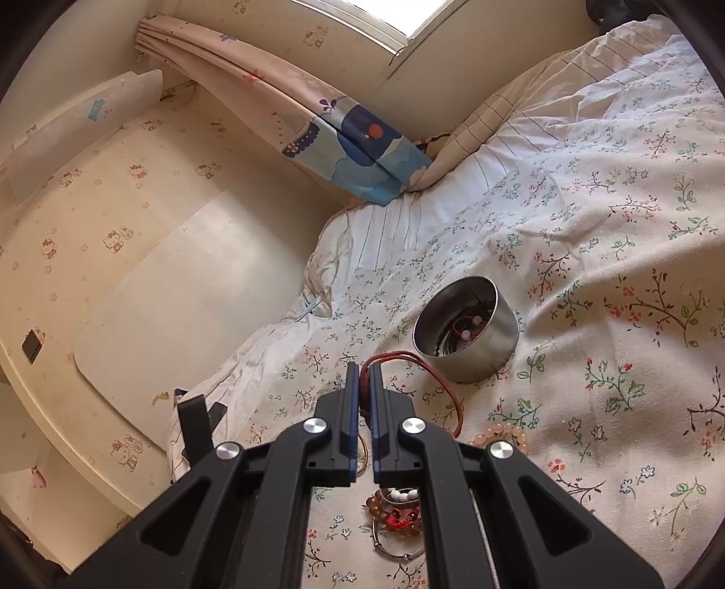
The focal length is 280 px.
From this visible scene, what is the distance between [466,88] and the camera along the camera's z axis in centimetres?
72.2

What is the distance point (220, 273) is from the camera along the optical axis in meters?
0.928

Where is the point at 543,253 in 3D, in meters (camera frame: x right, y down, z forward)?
(0.168, -0.048, 0.220)

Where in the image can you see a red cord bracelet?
(408, 358)

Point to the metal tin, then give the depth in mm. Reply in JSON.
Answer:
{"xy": [467, 331], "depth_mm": 277}

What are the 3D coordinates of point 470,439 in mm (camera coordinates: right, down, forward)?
(84, 108, 192)

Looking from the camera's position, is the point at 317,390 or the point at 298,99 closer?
the point at 317,390

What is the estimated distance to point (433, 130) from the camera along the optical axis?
90.3 cm

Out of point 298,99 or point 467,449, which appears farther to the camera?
point 298,99

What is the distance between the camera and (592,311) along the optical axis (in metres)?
0.153

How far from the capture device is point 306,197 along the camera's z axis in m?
1.278

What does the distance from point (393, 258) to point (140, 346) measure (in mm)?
855

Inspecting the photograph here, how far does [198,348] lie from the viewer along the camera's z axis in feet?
2.642

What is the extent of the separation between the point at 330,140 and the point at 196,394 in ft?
3.069

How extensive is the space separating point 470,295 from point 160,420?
92.9cm

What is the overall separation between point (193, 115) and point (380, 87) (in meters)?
1.042

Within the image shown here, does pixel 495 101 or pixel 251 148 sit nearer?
pixel 495 101

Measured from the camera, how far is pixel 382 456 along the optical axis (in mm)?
71

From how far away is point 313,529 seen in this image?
19.4 cm
